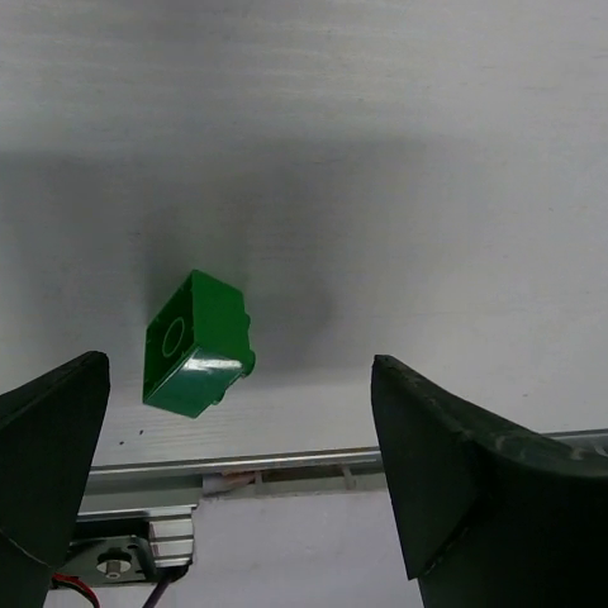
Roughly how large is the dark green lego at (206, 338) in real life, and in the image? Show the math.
True span ~ 4.4 cm
Endpoints: (153, 406), (242, 294)
Span in the image = sqrt((242 - 153)**2 + (406 - 294)**2) = 143 px
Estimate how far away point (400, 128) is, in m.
0.13
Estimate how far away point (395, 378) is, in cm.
12.1
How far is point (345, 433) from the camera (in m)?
0.23
